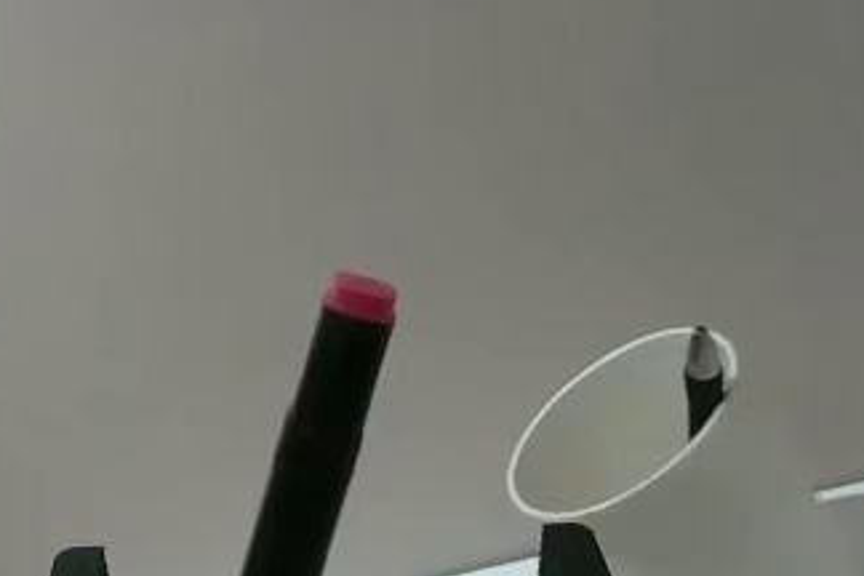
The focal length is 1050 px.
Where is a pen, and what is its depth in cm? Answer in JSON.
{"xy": [292, 524], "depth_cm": 15.3}
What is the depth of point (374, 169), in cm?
44.2
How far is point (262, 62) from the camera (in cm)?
43.8
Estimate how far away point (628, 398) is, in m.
0.388
